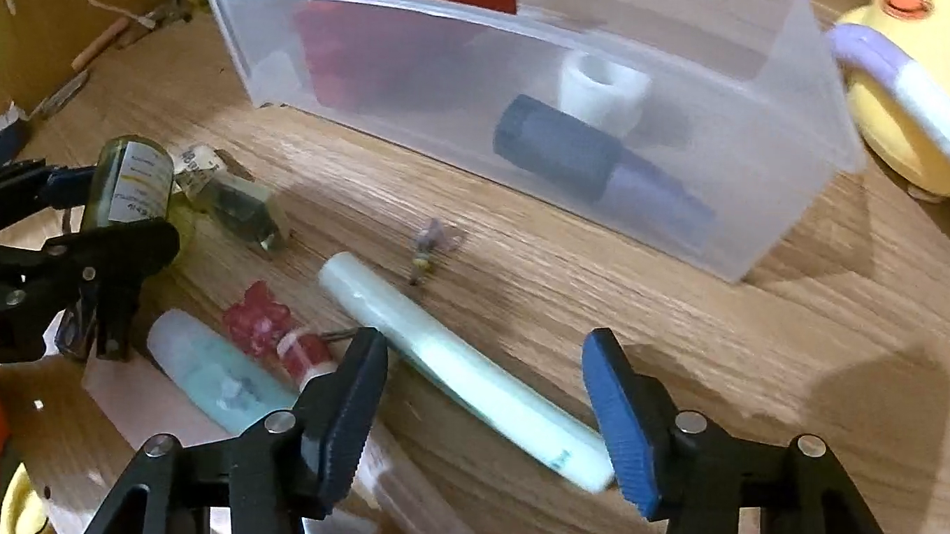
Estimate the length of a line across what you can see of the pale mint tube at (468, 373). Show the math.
Actual size ≈ 1.5 cm
Endpoints: (451, 398), (483, 354)
Size in pixels = √((483 − 451)² + (398 − 354)²) = 54 px
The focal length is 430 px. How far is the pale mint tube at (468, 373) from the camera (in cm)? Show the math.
Distance from the camera = focal length × actual size ÷ size in pixels = 430 × 1.5 ÷ 54 = 11.9 cm
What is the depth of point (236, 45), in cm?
17.5
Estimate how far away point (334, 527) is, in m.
0.08
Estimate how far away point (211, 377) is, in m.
0.11
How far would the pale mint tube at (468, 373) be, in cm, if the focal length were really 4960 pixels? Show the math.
Distance from the camera = focal length × actual size ÷ size in pixels = 4960 × 1.5 ÷ 54 = 137.8 cm
